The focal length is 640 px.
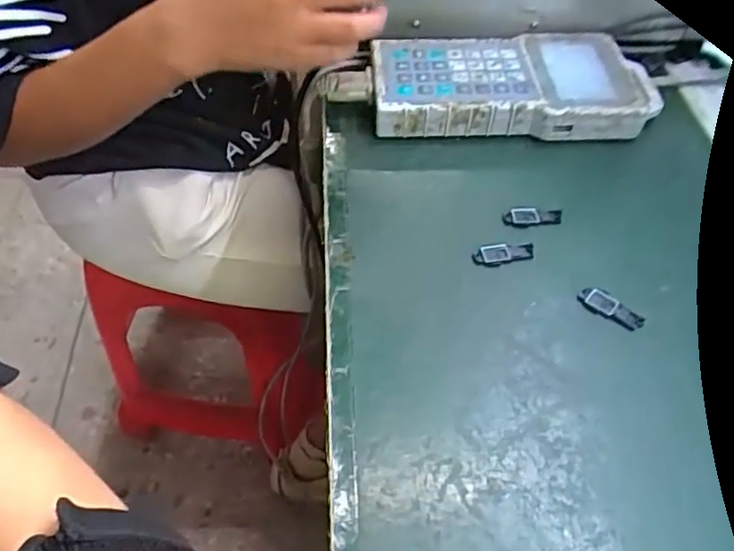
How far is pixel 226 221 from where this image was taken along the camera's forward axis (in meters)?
0.649

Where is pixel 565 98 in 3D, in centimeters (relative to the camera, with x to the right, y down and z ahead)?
(15.0, -13.4, 48.1)

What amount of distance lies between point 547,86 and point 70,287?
1.070m

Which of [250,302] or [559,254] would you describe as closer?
[559,254]

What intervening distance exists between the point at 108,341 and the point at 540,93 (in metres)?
0.701

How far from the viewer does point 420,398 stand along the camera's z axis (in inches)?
13.83

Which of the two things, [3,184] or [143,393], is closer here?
[143,393]

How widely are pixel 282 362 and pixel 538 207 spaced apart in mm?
475

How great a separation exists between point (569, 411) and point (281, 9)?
1.008 feet

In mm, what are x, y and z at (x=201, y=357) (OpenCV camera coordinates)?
(-309, 152, 1187)

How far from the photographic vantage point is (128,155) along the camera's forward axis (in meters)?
0.616

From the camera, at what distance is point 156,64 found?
1.468ft

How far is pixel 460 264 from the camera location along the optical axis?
411 millimetres

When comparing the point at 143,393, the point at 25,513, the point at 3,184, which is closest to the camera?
the point at 25,513

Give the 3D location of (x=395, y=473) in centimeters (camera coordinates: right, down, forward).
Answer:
(1.4, 10.0, 32.0)

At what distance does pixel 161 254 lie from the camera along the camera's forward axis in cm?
64.7

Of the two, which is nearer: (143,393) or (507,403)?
(507,403)

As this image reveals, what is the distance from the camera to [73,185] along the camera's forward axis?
64.2 cm

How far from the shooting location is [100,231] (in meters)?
0.646

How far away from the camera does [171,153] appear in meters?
0.629

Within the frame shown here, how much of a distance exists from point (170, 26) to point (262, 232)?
0.261m

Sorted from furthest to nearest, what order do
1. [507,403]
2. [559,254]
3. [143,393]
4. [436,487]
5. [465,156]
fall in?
1. [143,393]
2. [465,156]
3. [559,254]
4. [507,403]
5. [436,487]

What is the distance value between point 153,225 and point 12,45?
0.204m
